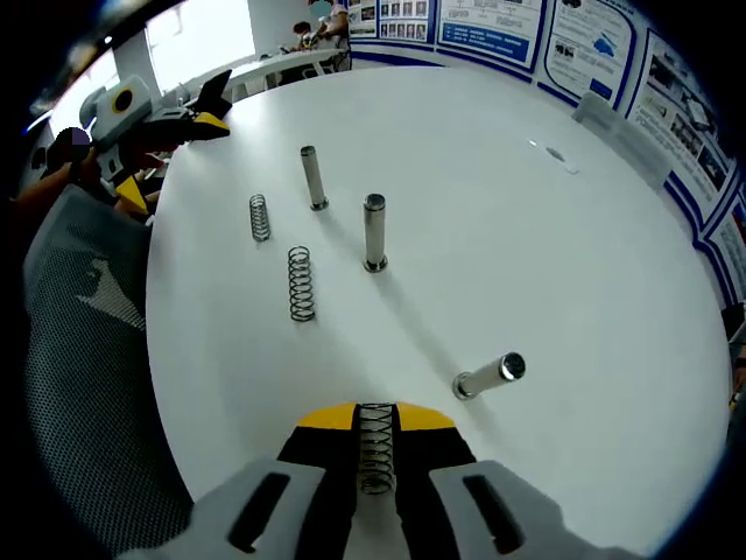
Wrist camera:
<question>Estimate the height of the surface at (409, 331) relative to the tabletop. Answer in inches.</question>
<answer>0.0 inches</answer>
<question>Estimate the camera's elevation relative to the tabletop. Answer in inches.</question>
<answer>5.7 inches</answer>
